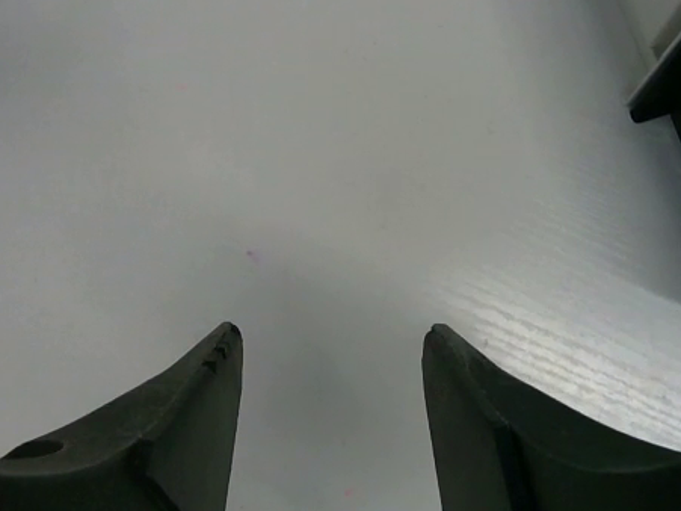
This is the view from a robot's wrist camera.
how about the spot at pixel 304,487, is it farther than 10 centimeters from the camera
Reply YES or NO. YES.
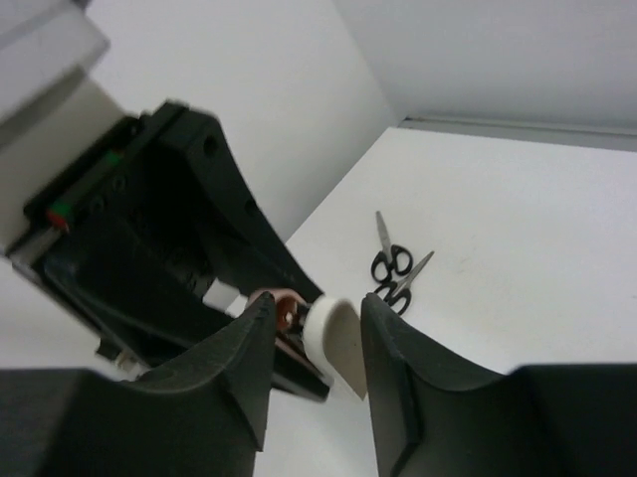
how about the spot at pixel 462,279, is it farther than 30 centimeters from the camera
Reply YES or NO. YES.
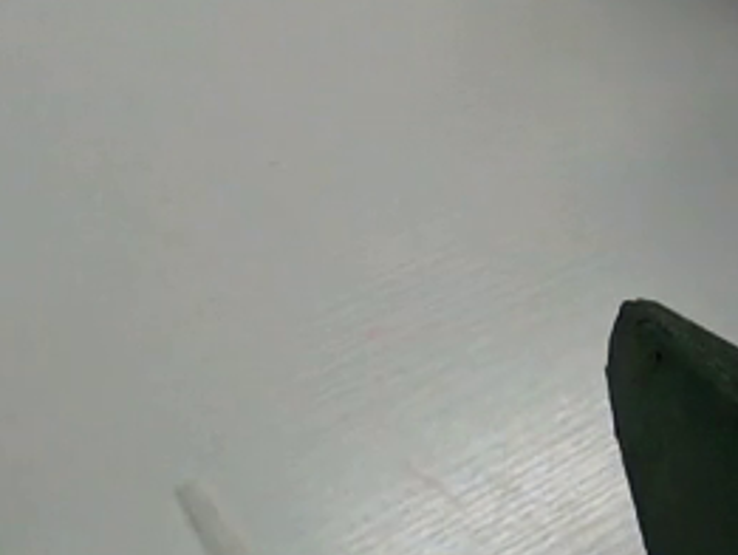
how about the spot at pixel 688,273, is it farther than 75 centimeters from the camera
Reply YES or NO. NO.
